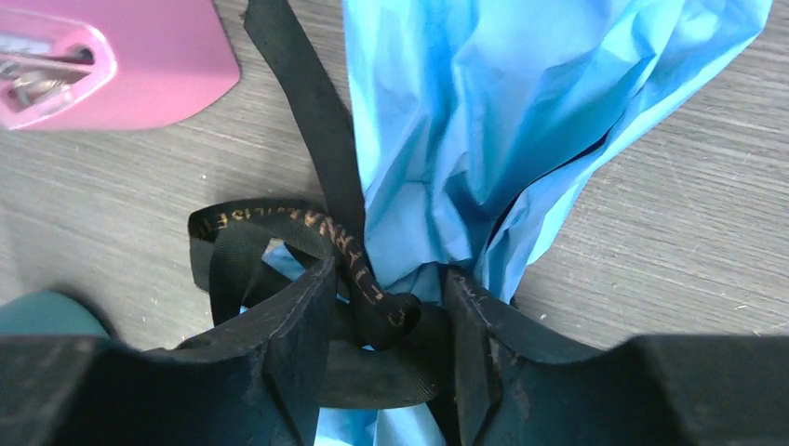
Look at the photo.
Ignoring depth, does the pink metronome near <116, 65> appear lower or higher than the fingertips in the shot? Higher
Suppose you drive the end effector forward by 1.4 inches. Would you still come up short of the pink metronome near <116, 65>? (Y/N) Y
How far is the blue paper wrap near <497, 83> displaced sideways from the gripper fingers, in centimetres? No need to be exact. Right by 3 centimetres
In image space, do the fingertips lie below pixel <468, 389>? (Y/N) N
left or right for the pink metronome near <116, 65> Left
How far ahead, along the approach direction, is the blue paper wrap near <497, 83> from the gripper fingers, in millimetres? 16 millimetres
